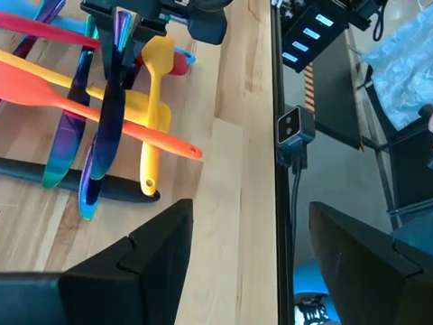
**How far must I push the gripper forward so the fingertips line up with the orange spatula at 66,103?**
Roughly 16.3 cm

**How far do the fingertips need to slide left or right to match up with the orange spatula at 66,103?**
Left by 14.8 cm

